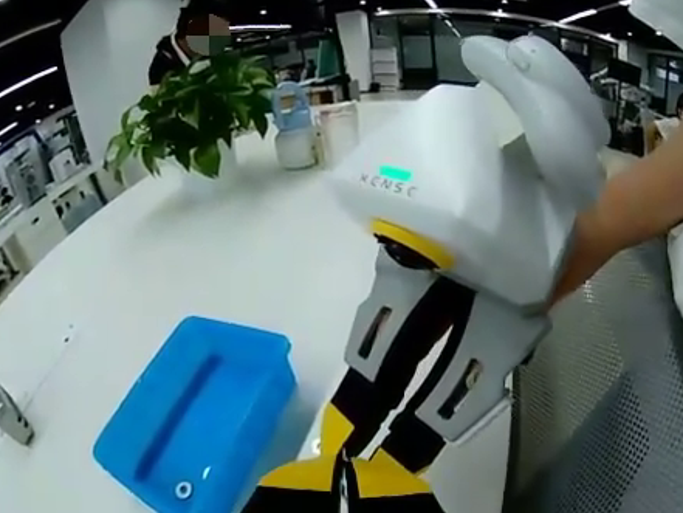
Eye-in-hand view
How far away does the spot at <302, 403> sit from the point where this was shot? Round it. Answer in a sentence.
The distance between the lens and the spot at <302, 403> is 26 cm.
what is distance between the spot at <191, 482> and the spot at <302, 403>
Round it. Answer in a sentence.
Measured point to point, the spot at <191, 482> and the spot at <302, 403> are 12 cm apart.
The spot at <301, 68> from the spot at <322, 312>, distance? Round it. Answer in a sentence.
The distance separating the spot at <301, 68> and the spot at <322, 312> is roughly 504 cm.
How far is it from the spot at <332, 411> over to the spot at <316, 236>? Round it. Answer in a sentence.
The direct distance between the spot at <332, 411> and the spot at <316, 236> works out to 34 cm.
Camera-to-spot at <316, 236> range? Round it. Answer in a sentence.
From the viewpoint of this photo, the spot at <316, 236> is 47 cm away.
Find the depth of the spot at <322, 312>. Round it. Answer in a sentence.
From where the picture was taken, the spot at <322, 312> is about 35 cm away.
The spot at <116, 504> is how far from the camera? Round it. Answer in a sentence.
The depth of the spot at <116, 504> is 18 cm.
the spot at <332, 411> or the spot at <191, 482> nearer to camera
Answer in a sentence.
From the camera's viewpoint, the closer of the spot at <332, 411> and the spot at <191, 482> is the spot at <332, 411>.
